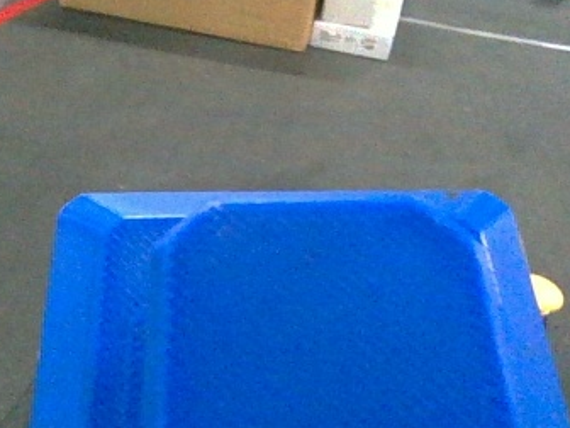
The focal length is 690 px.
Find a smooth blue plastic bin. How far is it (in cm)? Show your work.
Position in the image: (311, 393)
Opposite edges: (34, 392), (560, 392)
Size in the image = 560 - 34 = 526 px
Physical size: about 5.1 cm
Depth = focal length * physical size / size in the image = 690 * 5.1 / 526 = 6.7 cm
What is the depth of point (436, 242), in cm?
6.8
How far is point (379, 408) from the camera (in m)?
0.063
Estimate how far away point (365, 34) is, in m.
1.205
